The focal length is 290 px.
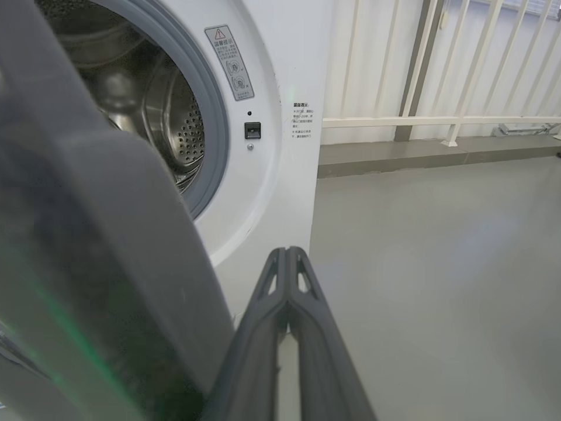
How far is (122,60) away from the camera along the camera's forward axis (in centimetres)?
52.9

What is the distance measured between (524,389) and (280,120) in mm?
692

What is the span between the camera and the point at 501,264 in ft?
2.712

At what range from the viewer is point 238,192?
40.8 centimetres

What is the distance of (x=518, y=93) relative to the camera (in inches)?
54.71

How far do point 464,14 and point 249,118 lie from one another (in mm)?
1292

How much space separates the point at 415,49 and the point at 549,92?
84.8 cm

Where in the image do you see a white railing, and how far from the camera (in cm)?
(447, 70), 126.4 cm

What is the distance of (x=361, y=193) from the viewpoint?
3.798 ft

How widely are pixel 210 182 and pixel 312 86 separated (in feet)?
0.578

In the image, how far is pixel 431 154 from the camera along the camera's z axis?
4.497 feet

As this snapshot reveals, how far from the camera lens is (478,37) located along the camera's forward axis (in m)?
1.203

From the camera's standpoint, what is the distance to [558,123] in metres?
1.543

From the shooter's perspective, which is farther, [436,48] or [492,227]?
[436,48]

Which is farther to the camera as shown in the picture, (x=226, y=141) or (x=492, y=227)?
(x=492, y=227)

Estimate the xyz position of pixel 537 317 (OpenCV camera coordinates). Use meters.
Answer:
(0.634, 0.267, 0.668)

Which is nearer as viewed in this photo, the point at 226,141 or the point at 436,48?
the point at 226,141

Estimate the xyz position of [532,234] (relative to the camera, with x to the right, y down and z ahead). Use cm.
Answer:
(88.0, 8.6, 94.8)
